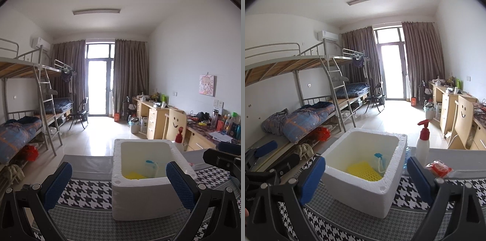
Q1. what depth is the point at x=59, y=159 at
1: 61.2 cm
2: 95.6 cm
3: 232.7 cm
4: 149.1 cm
A1. 4: 149.1 cm

Q2. Looking at this photo, what's the depth of the point at x=121, y=220?
1: 51.2 cm
2: 32.8 cm
3: 21.0 cm
A2. 3: 21.0 cm

Q3. What's the camera depth reading for the point at x=112, y=145?
1: 205.5 cm
2: 105.7 cm
A3. 1: 205.5 cm

Q4. Which is more close to camera, the white foam box at x=143, y=194 or the point at x=150, y=216?
1: the point at x=150, y=216
2: the white foam box at x=143, y=194
A4. 2: the white foam box at x=143, y=194

Q5. The point at x=181, y=213 further away than the point at x=137, y=129?
1: No
2: Yes
A5. 1: No

Q6. What's the depth to the point at x=95, y=85?
1: 362.7 cm
2: 776.4 cm
A6. 1: 362.7 cm

